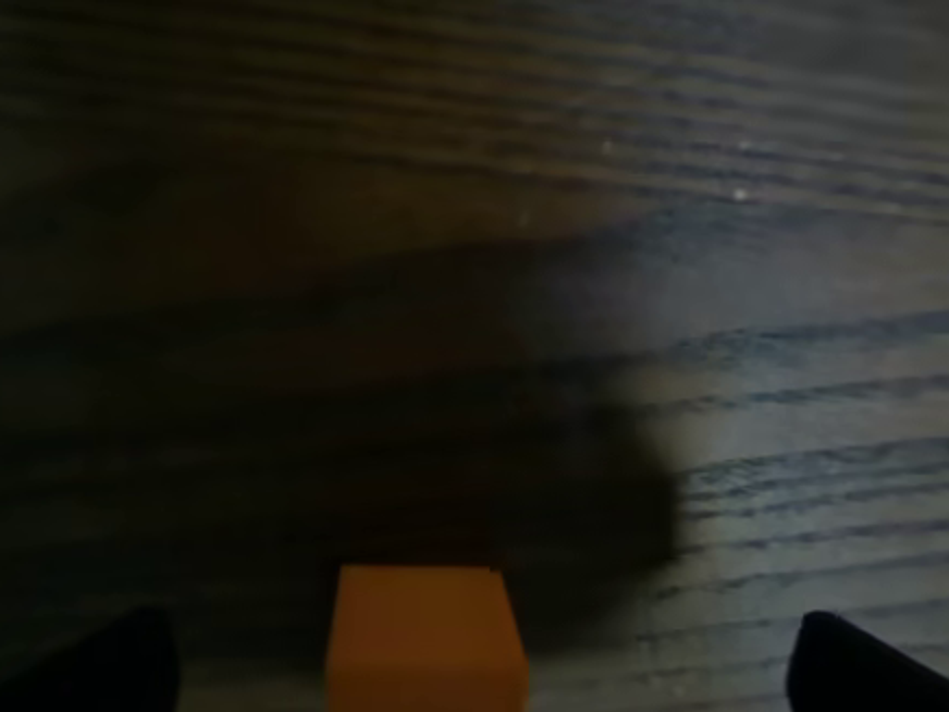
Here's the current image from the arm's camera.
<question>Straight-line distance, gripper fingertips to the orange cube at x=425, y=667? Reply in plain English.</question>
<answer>The orange cube at x=425, y=667 lies roughly 1.5 centimetres from the fingertips.</answer>
